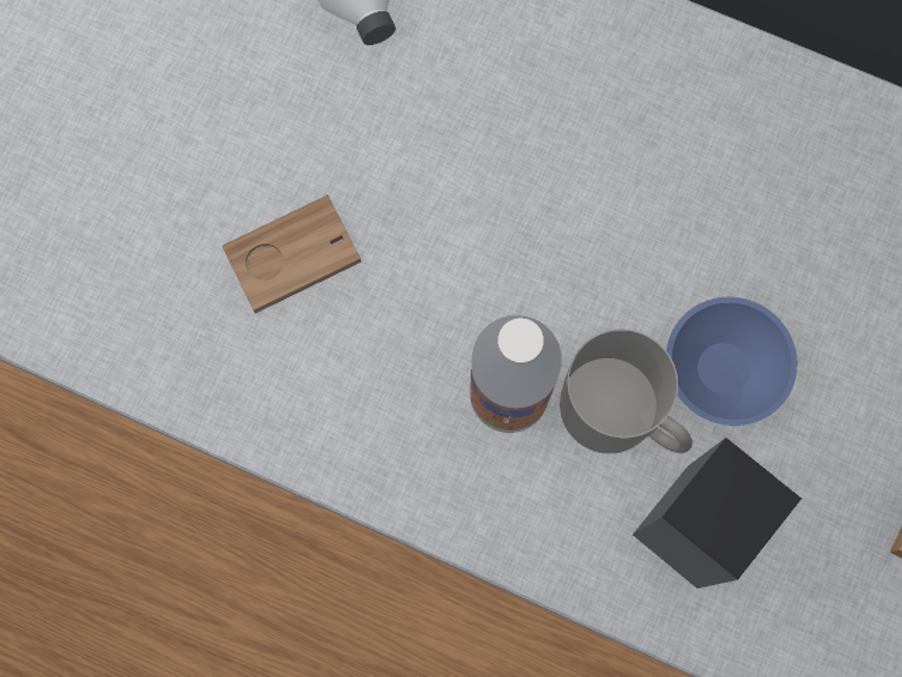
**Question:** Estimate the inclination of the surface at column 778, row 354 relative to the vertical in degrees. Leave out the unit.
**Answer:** 35

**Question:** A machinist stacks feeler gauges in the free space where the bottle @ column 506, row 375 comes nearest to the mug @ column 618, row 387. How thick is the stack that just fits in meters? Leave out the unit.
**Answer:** 0.008

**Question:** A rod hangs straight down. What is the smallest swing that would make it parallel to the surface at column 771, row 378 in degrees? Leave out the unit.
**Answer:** 42

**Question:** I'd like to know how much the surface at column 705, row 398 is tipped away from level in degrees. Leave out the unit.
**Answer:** 45

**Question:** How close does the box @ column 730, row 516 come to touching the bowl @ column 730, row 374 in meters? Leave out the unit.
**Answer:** 0.033

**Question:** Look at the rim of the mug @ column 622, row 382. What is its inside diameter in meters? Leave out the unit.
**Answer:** 0.079

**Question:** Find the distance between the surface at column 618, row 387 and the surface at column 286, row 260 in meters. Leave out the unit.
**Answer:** 0.287

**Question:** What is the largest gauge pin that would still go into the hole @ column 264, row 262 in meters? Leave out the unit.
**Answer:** 0.031

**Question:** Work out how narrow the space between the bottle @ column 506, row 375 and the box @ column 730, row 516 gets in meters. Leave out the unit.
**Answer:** 0.114

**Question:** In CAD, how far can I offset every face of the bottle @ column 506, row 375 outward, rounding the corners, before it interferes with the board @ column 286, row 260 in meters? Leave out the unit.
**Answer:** 0.131

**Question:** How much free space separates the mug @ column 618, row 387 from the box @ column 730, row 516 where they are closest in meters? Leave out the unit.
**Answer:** 0.009

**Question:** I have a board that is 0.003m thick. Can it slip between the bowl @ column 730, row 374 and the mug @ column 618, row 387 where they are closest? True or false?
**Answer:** True.

